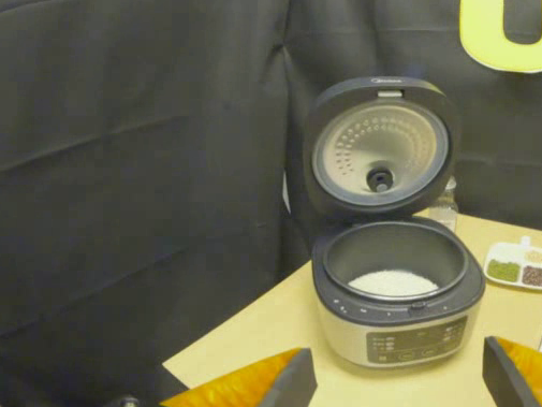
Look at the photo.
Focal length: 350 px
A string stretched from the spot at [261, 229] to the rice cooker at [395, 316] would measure 81.1 centimeters.
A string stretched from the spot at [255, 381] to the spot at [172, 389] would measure 118.4 centimeters.
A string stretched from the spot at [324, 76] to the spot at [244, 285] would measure 82.5 centimeters.
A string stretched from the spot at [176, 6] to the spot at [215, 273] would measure 89.4 centimeters.
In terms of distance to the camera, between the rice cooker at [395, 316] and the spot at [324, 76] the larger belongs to the spot at [324, 76].
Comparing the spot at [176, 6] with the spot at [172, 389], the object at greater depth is the spot at [172, 389].
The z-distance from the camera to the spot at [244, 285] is 116.1 centimeters.
